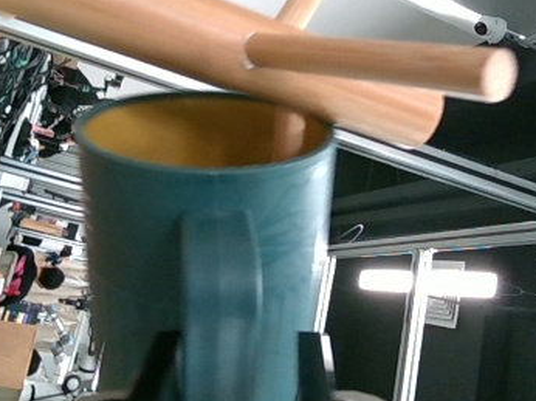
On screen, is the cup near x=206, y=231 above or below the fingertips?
above
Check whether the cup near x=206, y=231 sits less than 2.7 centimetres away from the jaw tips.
no
